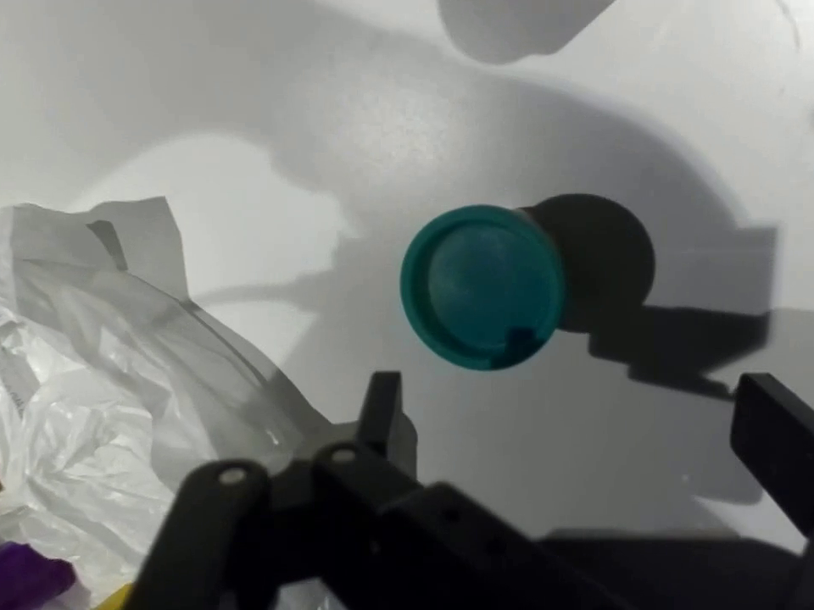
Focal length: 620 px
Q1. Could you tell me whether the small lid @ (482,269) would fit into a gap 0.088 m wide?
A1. Yep.

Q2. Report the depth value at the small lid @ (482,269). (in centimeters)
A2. 18.7 cm.

